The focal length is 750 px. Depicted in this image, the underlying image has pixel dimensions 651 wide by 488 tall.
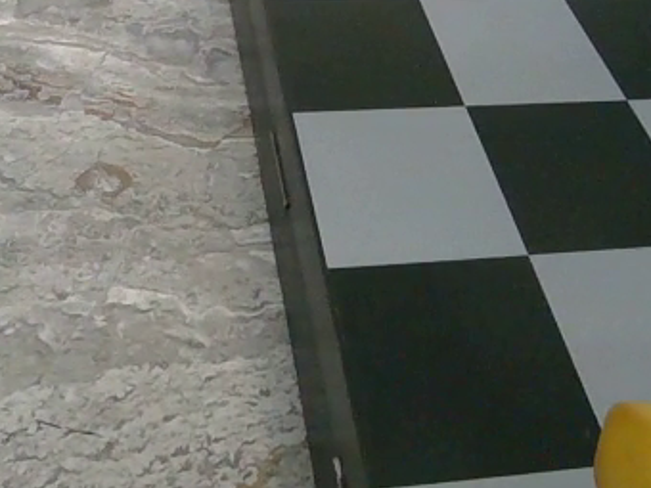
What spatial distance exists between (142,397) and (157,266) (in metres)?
0.033

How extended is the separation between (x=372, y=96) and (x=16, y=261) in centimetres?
9.4

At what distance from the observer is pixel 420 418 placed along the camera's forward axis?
129mm

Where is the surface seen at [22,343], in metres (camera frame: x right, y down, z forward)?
(-0.068, 0.023, 0.164)

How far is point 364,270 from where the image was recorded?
0.143 metres

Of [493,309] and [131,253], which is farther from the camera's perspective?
[131,253]

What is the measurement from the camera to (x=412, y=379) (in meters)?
0.133

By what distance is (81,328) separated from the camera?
0.555ft

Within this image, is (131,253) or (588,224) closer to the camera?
(588,224)

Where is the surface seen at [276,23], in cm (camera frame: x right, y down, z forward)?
(-1.2, -5.4, 17.9)

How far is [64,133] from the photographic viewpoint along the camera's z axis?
0.200 meters

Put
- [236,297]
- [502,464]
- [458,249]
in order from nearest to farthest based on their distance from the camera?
[502,464] → [458,249] → [236,297]

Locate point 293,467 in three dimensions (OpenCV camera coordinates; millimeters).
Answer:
(-7, 46, 162)

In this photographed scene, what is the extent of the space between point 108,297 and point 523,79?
0.364 ft

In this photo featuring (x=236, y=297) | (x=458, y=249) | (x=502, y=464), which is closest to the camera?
(x=502, y=464)

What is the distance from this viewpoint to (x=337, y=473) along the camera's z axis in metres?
0.138

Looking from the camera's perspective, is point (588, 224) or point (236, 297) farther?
point (236, 297)

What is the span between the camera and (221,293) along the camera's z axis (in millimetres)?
181

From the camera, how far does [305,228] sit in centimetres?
15.1

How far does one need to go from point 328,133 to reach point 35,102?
95mm

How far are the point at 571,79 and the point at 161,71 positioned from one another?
114mm

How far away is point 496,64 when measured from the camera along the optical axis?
7.18 inches

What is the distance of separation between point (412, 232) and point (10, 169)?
0.109m
